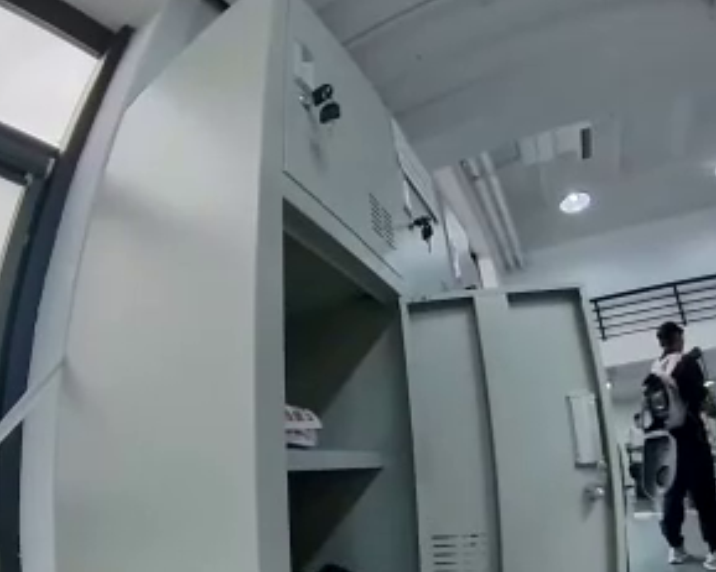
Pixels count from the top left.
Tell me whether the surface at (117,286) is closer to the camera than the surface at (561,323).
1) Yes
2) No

1

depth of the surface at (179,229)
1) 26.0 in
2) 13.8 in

2

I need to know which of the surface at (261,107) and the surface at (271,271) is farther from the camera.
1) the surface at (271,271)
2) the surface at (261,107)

2

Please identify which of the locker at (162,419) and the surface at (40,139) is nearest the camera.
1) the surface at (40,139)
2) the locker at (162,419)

2

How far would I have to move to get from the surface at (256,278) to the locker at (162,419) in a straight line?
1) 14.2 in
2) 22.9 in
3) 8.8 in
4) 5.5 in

4

